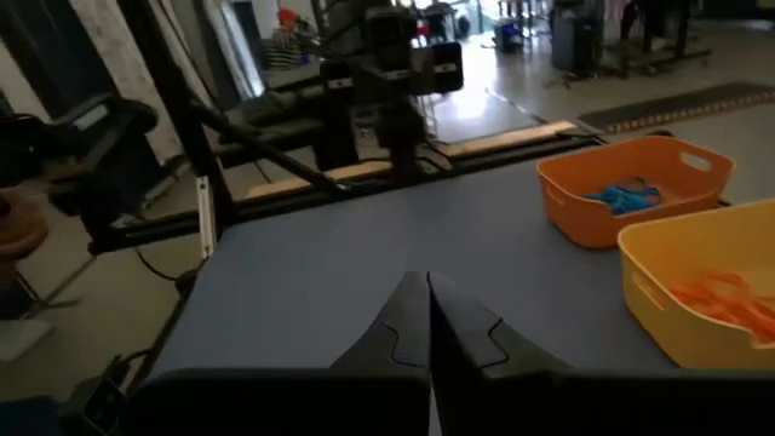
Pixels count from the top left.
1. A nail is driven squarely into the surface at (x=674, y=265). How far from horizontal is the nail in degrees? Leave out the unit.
11
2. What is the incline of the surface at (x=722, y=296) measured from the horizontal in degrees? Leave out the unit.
5
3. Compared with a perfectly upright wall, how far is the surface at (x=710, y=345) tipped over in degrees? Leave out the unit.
7
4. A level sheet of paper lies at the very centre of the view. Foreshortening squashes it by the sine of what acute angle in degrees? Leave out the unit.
29
